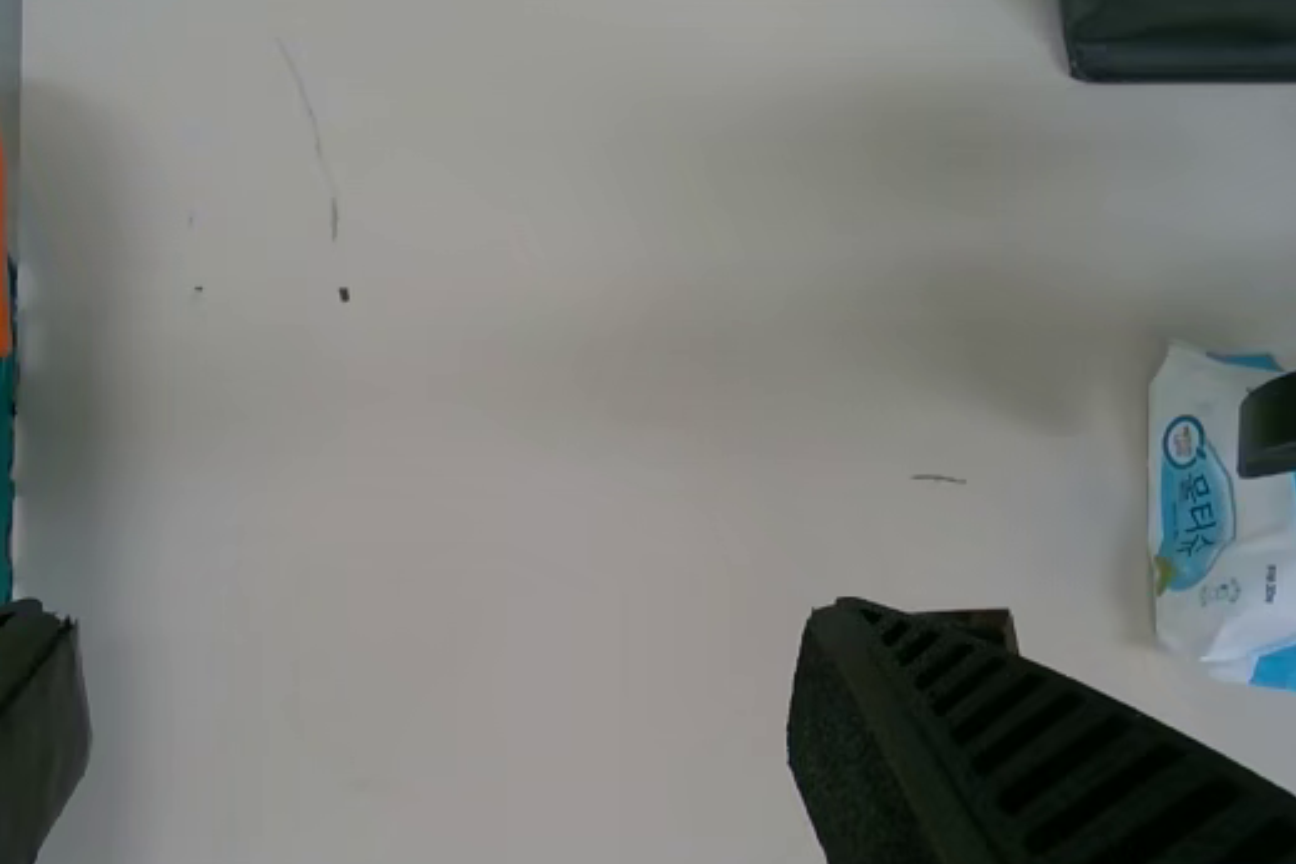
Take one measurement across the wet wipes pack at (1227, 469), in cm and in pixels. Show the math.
Physical size ≈ 12.9 cm
Edges: (1227, 358), (1227, 677)
Size in pixels = 677 - 358 = 319 px
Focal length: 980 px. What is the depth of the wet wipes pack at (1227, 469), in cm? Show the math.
Distance = focal length · physical size / size in pixels = 980 · 12.9 / 319 = 39.6 cm
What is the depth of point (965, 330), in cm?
42.2
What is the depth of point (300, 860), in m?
0.346
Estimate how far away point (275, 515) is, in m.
0.376
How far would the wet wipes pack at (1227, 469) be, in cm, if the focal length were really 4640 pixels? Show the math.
Distance = focal length · physical size / size in pixels = 4640 · 12.9 / 319 = 187.6 cm
